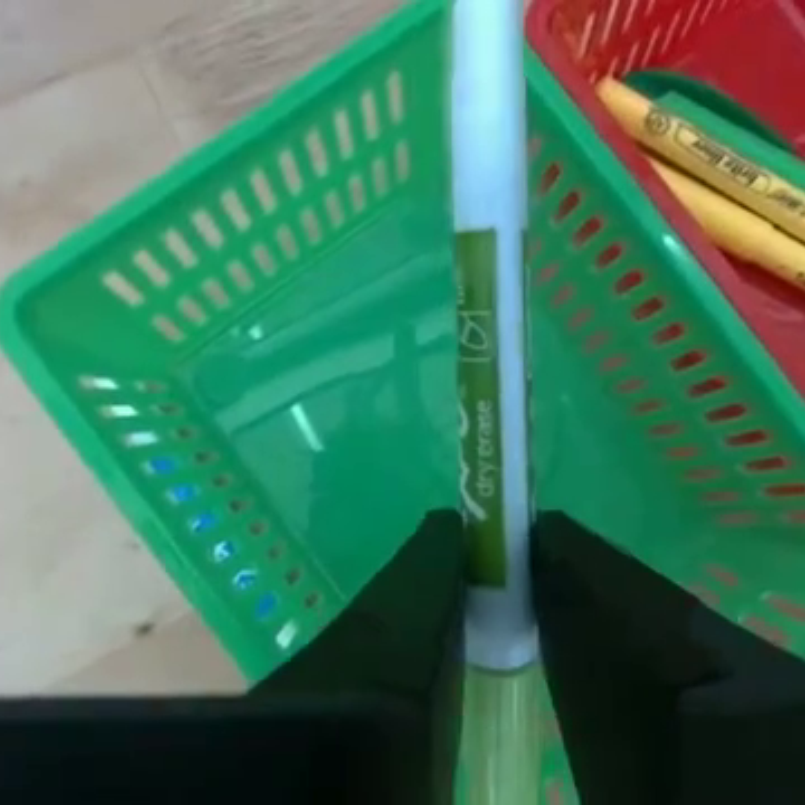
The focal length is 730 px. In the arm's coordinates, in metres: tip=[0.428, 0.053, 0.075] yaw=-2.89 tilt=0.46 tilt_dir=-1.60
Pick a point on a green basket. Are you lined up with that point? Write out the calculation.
Green basket: pixel (374, 425)
Spot straight below the gripper: (489, 535)
Gap right in the picture ~ -0.012 m
Gap up in the picture ~ 0.021 m
Picture right, in the arm's axes = (cos(yaw), sin(yaw)) = (cos(-2.89), sin(-2.89)) = (-0.969, -0.249)
Picture up, in the arm's axes = (-sin(yaw), cos(yaw)) = (0.249, -0.969)
Move = gap right * picture right + gap up * picture up = -0.012 * (-0.969, -0.249) + 0.021 * (0.249, -0.969) = (0.017, -0.017) m
New position = tip + move = (0.428, 0.053) + (0.017, -0.017) = (0.445, 0.036) m
Distance to move = sqrt(0.017**2 + (-0.017)**2) = 0.024 m
Lined up (within 0.02 m)? 0.024 >= 0.02, so no
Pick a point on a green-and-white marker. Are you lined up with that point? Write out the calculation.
Green-and-white marker: pixel (484, 361)
Spot straight below the gripper: (489, 535)
Gap right in the picture ~ -0.003 m
Gap up in the picture ~ 0.024 m
Picture right, in the arm's axes = (cos(yaw), sin(yaw)) = (cos(-2.89), sin(-2.89)) = (-0.969, -0.249)
Picture up, in the arm's axes = (-sin(yaw), cos(yaw)) = (0.249, -0.969)
Move = gap right * picture right + gap up * picture up = -0.003 * (-0.969, -0.249) + 0.024 * (0.249, -0.969) = (0.009, -0.023) m
New position = tip + move = (0.428, 0.053) + (0.009, -0.023) = (0.437, 0.030) m
Distance to move = sqrt(0.009**2 + (-0.023)**2) = 0.025 m
Lined up (within 0.02 m)? 0.025 >= 0.02, so no
